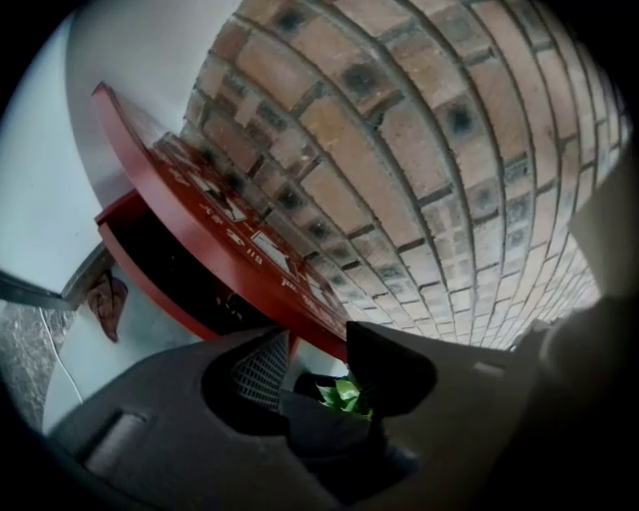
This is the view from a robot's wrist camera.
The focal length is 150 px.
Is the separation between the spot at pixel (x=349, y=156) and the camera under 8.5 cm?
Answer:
no
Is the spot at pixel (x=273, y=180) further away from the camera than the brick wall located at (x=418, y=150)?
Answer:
yes
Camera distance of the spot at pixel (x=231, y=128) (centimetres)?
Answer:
The depth is 16.0 cm.
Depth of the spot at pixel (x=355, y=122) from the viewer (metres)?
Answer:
Somewhere near 0.129 m.
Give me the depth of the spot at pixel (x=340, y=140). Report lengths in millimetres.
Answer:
The spot at pixel (x=340, y=140) sits about 148 mm away.
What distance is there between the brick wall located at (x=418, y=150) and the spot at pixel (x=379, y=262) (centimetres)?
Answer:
They're about 19.3 cm apart.
